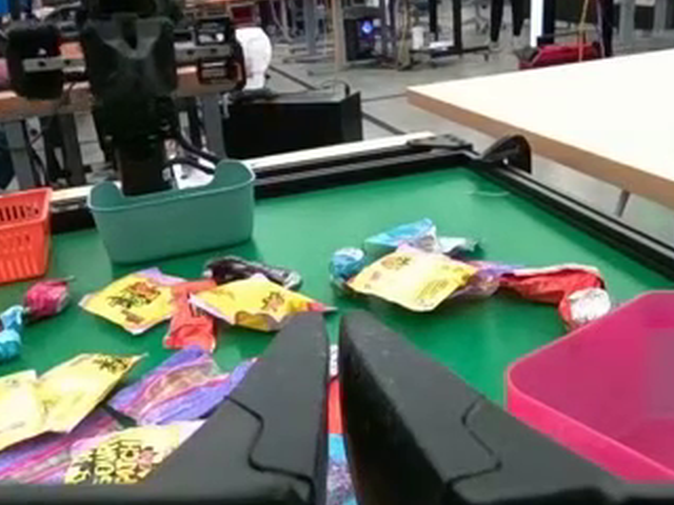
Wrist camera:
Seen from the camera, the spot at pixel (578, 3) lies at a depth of 410 centimetres.
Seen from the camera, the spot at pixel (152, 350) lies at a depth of 48 centimetres.
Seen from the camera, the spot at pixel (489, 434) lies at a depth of 7 centimetres.
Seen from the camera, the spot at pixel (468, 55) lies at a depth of 455 centimetres.
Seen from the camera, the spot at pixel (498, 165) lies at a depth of 80 centimetres.
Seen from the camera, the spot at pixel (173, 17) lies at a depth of 55 centimetres.
